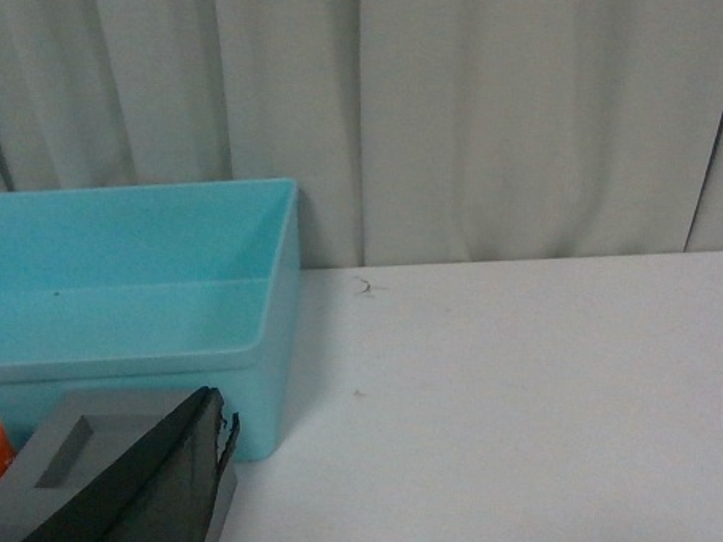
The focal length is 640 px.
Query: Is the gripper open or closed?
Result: It's not clear, because only part of the gripper can be seen at the lower left.
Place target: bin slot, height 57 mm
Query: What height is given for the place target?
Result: The height given is 57 mm.
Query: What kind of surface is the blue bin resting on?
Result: A white tabletop
Query: I'm trying to figure out if point column 23, row 391 or point column 568, row 213 is closer to the camera. Which?
Result: Point column 23, row 391
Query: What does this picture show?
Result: A light blue open bin sits on a white surface in front of pale grey curtains, with a grey and black gripper part and a bit of orange at the lower left.
Query: What depth does the camera see the point located at column 65, row 460 at?
Result: 0.346m
